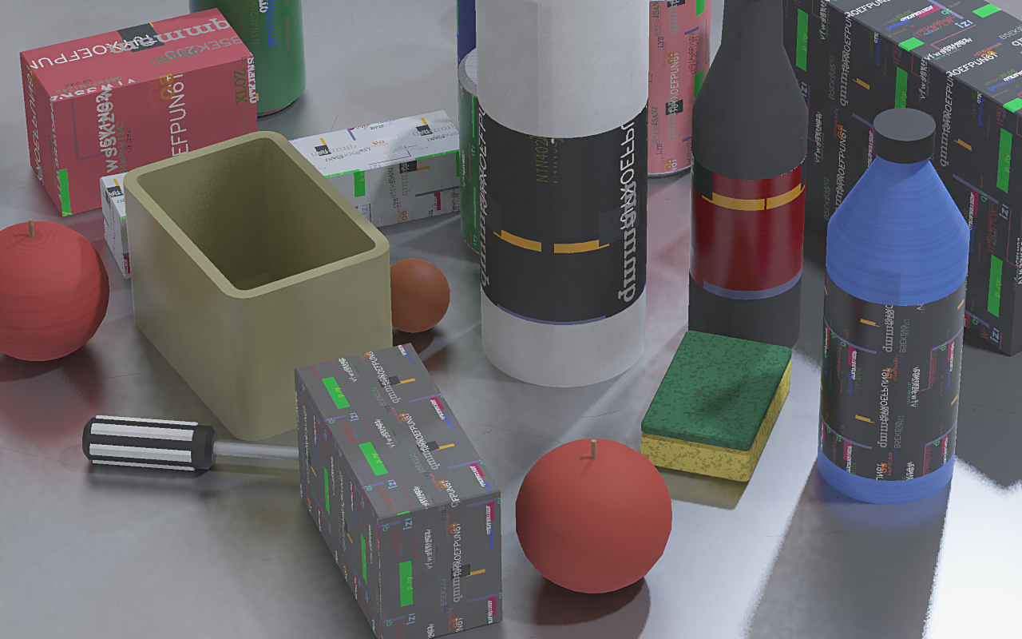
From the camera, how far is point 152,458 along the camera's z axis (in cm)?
194.9

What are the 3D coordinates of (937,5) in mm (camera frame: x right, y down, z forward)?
(228, -168, 2044)

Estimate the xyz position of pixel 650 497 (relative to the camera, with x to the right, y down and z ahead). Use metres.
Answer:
(0.067, 0.086, 1.841)

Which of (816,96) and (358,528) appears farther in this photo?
(816,96)

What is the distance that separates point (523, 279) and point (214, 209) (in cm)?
18.8

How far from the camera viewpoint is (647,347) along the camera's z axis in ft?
6.704

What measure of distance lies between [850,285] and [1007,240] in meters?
0.165

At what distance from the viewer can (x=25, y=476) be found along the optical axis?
1956 mm

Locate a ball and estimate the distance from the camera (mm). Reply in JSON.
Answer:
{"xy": [417, 295], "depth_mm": 2031}

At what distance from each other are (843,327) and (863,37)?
0.713 ft

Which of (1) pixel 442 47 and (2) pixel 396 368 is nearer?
(2) pixel 396 368

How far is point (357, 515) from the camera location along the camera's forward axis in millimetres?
1831

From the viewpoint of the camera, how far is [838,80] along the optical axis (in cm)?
206.5

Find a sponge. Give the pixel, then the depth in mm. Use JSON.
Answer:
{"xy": [716, 406], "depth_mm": 1955}

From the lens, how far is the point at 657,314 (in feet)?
6.788

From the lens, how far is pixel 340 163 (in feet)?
6.959

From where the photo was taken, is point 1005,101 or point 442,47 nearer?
point 1005,101

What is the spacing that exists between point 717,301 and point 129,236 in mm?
314

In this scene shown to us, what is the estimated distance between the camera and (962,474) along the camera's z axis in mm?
1948
